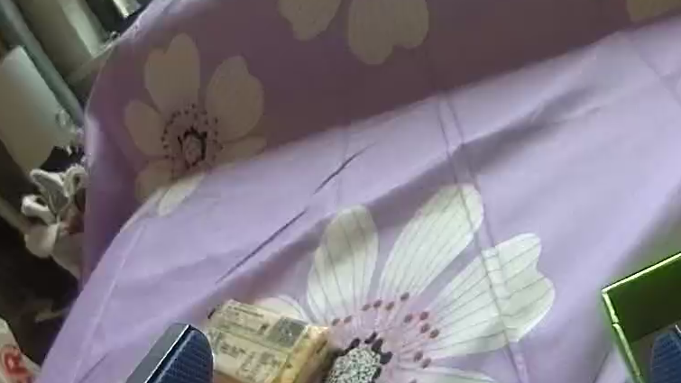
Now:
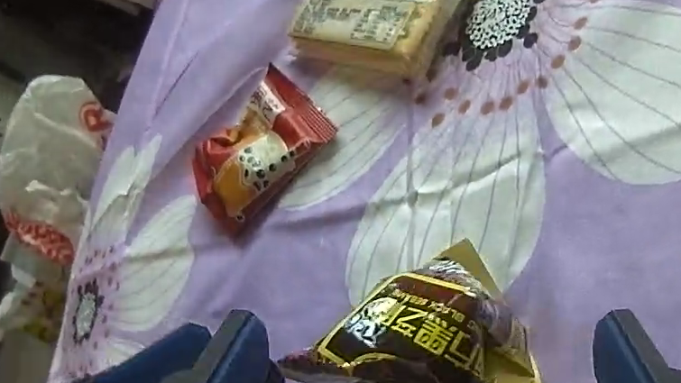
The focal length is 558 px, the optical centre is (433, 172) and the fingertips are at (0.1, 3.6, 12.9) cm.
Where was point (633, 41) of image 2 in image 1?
out of view
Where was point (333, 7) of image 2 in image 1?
[225, 343]
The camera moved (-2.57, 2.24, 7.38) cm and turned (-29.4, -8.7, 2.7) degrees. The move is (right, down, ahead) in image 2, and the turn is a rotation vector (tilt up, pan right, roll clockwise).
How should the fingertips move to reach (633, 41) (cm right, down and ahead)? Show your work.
In image 1: out of view, so can't triangulate
Depth by eye ≈ 19.9 cm
Right of the camera ≈ 7.6 cm
Down from the camera ≈ -5.0 cm
Offset = (right, down, depth) - fingertips = (7.6, -5.0, 19.9) - (0.1, 3.6, 12.9) = (7.5, -8.6, 7.0) cm
Between the fingers? no
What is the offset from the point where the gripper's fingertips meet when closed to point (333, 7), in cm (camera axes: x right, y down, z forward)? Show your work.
In image 1: (225, 343)
Lens distortion: too large to triangulate
Depth by eye ≈ 28.3 cm
Right of the camera ≈ -5.3 cm
Down from the camera ≈ -8.7 cm
Offset = (right, down, depth) - fingertips = (-5.3, -8.7, 28.3) - (0.1, 3.6, 12.9) = (-5.4, -12.3, 15.4) cm
Between the fingers? no
